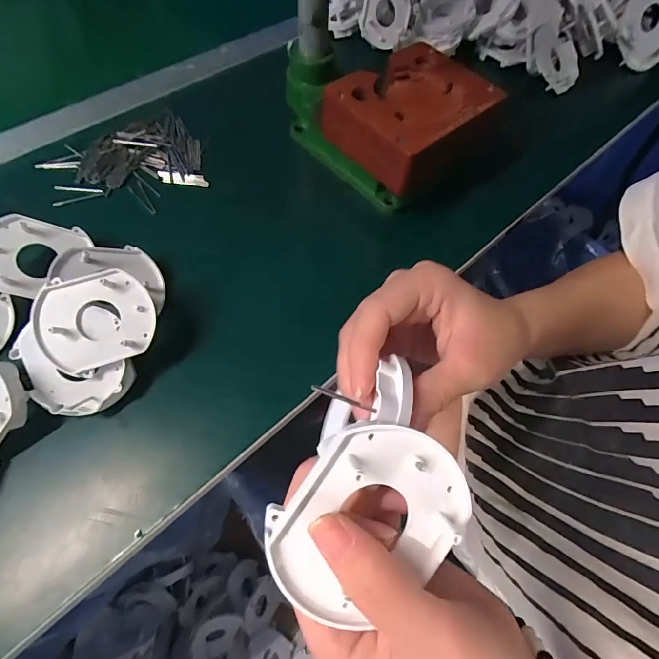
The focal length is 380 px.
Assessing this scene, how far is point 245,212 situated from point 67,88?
126.2 centimetres

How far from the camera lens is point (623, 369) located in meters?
0.206

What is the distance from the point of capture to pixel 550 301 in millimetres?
227

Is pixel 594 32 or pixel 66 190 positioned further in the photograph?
pixel 594 32

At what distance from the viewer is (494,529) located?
0.858ft

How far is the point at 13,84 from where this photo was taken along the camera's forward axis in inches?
42.04

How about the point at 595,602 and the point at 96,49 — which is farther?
the point at 96,49

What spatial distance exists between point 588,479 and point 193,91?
507 millimetres

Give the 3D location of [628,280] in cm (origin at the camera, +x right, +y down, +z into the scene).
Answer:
(21.6, -3.5, 27.4)

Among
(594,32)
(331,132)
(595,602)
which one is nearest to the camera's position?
(595,602)

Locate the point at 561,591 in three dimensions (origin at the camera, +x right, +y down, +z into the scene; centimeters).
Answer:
(12.1, 13.7, 19.8)

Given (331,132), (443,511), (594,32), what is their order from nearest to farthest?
(443,511) → (331,132) → (594,32)

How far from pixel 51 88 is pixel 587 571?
1.605 metres

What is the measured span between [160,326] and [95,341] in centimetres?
4.2

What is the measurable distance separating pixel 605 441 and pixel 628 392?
0.121 feet

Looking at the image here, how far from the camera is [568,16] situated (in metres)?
0.470

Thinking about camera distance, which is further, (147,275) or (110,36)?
(110,36)

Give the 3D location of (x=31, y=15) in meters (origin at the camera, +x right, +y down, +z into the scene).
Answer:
(-0.722, -0.760, 0.919)

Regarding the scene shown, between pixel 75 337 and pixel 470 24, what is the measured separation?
1.641 ft

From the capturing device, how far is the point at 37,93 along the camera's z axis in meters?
1.136

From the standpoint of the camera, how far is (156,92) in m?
0.415

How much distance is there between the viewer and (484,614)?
0.134 meters

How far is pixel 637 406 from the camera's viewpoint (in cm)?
19.3
